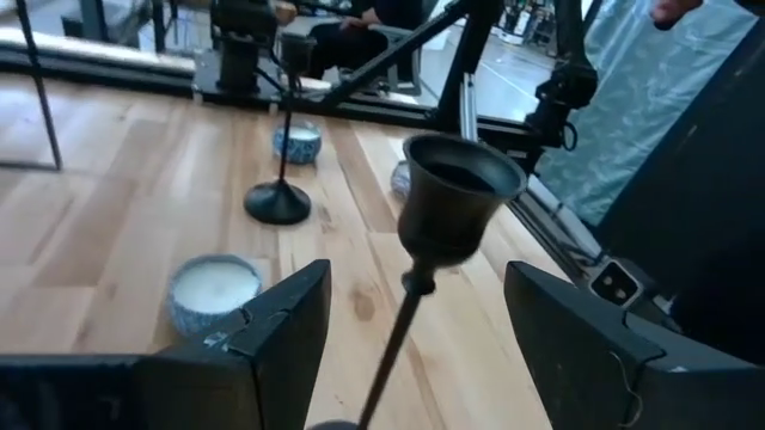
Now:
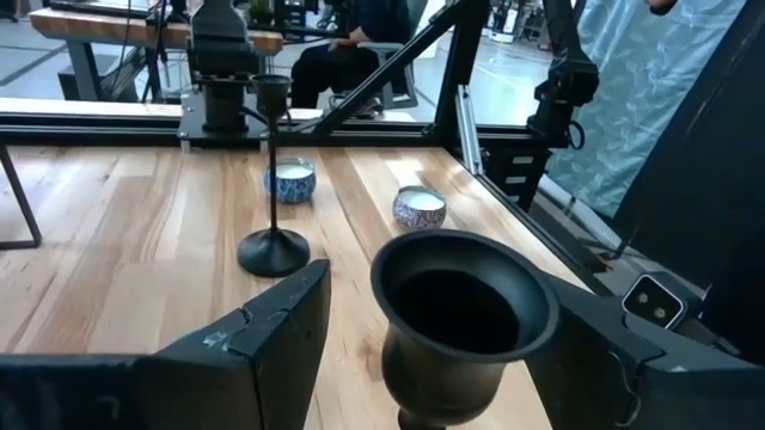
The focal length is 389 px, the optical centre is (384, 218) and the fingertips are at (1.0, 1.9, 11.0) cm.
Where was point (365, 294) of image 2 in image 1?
[360, 249]
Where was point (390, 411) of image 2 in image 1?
[374, 346]
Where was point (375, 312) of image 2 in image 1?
[368, 266]
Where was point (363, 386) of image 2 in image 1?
[352, 325]
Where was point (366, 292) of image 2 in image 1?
[361, 247]
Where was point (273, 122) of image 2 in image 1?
[292, 81]
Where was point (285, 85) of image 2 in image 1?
[309, 45]
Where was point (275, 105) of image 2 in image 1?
[299, 63]
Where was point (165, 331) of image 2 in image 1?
[175, 258]
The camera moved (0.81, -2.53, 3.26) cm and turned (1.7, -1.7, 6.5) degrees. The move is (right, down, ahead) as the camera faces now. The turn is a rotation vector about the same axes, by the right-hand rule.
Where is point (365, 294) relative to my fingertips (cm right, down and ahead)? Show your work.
Match in image 1: (360, 249)
Lens distortion: small
With the camera's turn undone = (360, 249) rotated by (-1.7, 1.7, -6.5) degrees = (376, 262)
Shift in y = 262 - 294 = -32 px
Pixels from centre = 262 - 218 = 44 px
Depth = (focal length · move down - pixels from centre · move ahead) / shift = (389 · (-2.53) - 44 · 3.26) / (-32) = (-984.17 - 143.44) / (-32) = -1127.61 / (-32) = 35.2 cm
Right of the camera = (x - centre x) · depth / focal length = (365 - 384) · 35.2 / 389 = -1.7 cm
Down from the camera = (y - centre y) · depth / focal length = (294 - 218) · 35.2 / 389 = 6.9 cm
From the fingertips = (right, down, depth) - fingertips = (-1.7, 6.9, 35.2) - (1.0, 1.9, 11.0) = (-2.7, 5.0, 24.2) cm
If I closed now, would that point be between the fingertips? no
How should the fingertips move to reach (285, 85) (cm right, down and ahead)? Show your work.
Match in image 1: (309, 45)
Lens distortion: small
With the camera's turn undone = (309, 45) rotated by (-1.7, 1.7, -6.5) degrees = (304, 68)
Shift in x = 304 - 285 = 19 px
Pixels from centre = 304 - 384 = -80 px
Depth = (focal length · move right - pixels from centre · move ahead) / shift = (389 · 0.81 - (-80) · 3.26) / 19 = (315.09 - (-260.8)) / 19 = 575.89 / 19 = 30.3 cm
Right of the camera ≈ -7.8 cm
Down from the camera ≈ -10.5 cm
From the fingertips = (right, down, depth) - fingertips = (-7.8, -10.5, 30.3) - (1.0, 1.9, 11.0) = (-8.8, -12.4, 19.3) cm
If I closed now, would that point be between the fingertips? no
